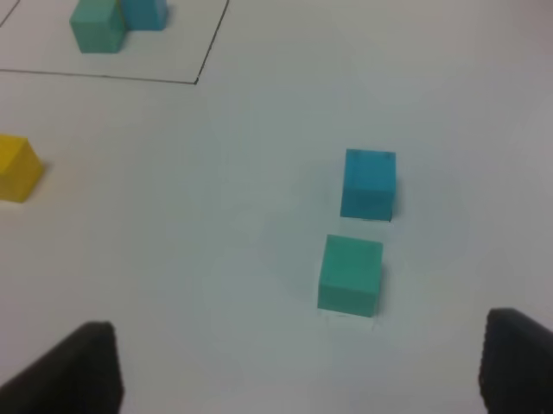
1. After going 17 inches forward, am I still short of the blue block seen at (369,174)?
No
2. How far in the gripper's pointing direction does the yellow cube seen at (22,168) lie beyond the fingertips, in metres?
0.330 metres or so.
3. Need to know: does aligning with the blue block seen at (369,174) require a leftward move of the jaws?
No
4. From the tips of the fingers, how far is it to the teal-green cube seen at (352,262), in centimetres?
24.9 centimetres away.
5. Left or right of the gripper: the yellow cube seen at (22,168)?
From what I can see, left.
